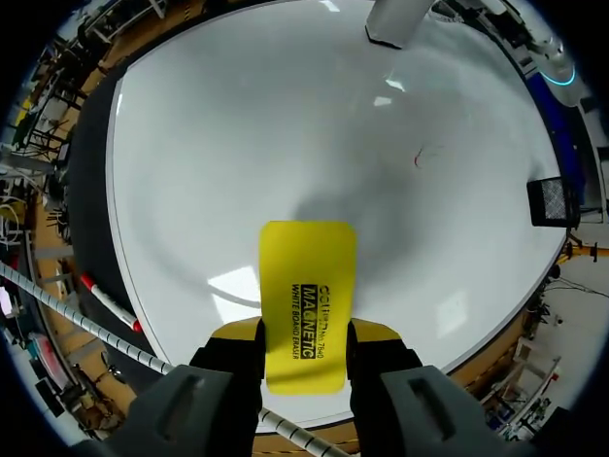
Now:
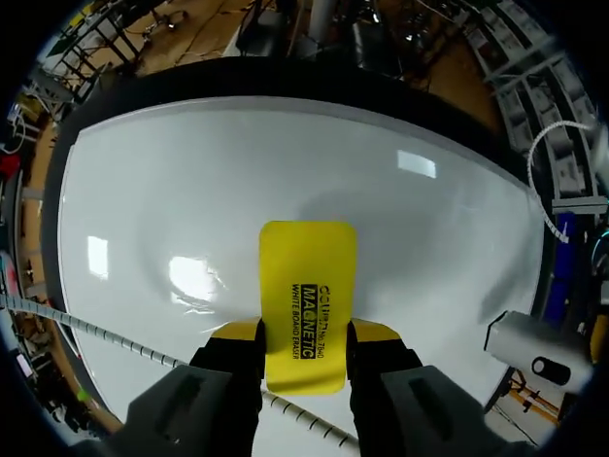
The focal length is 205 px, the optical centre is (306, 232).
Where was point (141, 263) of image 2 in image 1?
[266, 61]
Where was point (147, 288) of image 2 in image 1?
[278, 71]
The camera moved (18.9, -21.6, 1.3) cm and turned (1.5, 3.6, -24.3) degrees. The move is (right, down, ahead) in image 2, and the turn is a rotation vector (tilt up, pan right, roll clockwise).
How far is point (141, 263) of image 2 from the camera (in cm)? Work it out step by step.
Match in image 1: (266, 61)
Lens distortion: too large to triangulate
Depth ≈ 15.3 cm
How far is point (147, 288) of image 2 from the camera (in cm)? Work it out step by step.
Match in image 1: (278, 71)
Lens distortion: too large to triangulate
Depth ≈ 15.3 cm
